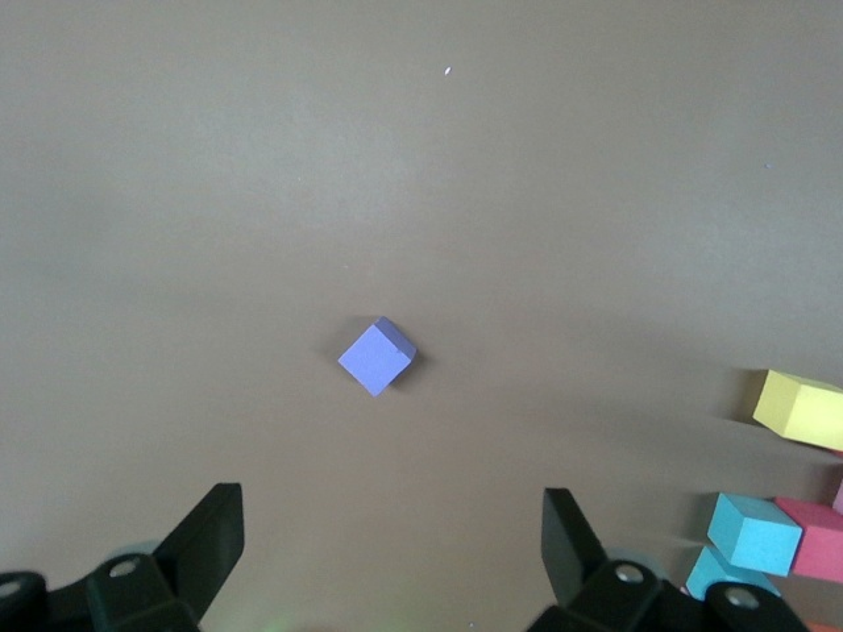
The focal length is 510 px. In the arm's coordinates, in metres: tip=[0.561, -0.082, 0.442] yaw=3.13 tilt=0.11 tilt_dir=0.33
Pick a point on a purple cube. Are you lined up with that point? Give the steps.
Purple cube: pixel (382, 352)
Spot straight below the gripper: (456, 326)
Gap right in the picture ≈ -0.078 m
Gap up in the picture ≈ -0.020 m
Picture right, in the arm's axes = (cos(yaw), sin(yaw)) = (cos(3.13), sin(3.13)) = (-1.000, 0.012)
Picture up, in the arm's axes = (-sin(yaw), cos(yaw)) = (-0.012, -1.000)
Move = gap right × picture right + gap up × picture up = -0.078 × (-1.000, 0.012) + (-0.020) × (-0.012, -1.000) = (0.078, 0.019) m
Goal = tip + move = (0.561, -0.082) + (0.078, 0.019) = (0.639, -0.063) m
Length of the move = √(0.078² + 0.019²) = 0.080 m
Lined up (within 0.02 m)? 0.080 ≥ 0.02, so no
